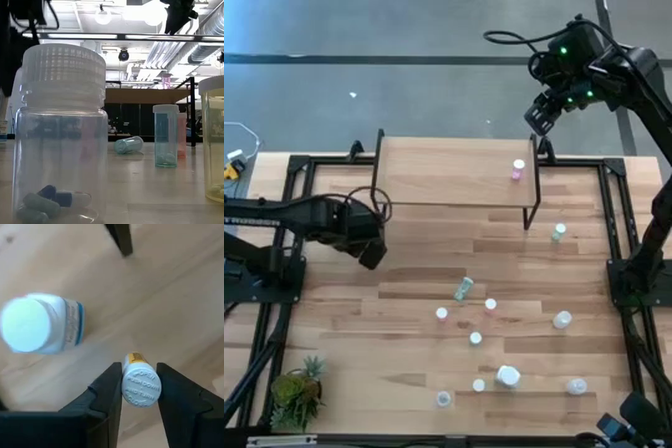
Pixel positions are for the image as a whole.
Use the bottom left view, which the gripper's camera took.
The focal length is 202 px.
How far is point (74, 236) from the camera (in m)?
0.219
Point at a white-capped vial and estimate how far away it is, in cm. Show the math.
Position in the image: (140, 386)
Opposite edges: (122, 379), (160, 379)
Apparent size = 160 − 122 = 38 px
Actual size ≈ 1.6 cm
Depth = focal length × actual size / apparent size = 202 × 1.6 / 38 = 8.5 cm
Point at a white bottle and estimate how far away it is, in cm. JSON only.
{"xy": [42, 323], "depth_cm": 14.5}
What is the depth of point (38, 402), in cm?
24.1
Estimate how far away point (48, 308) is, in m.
0.151
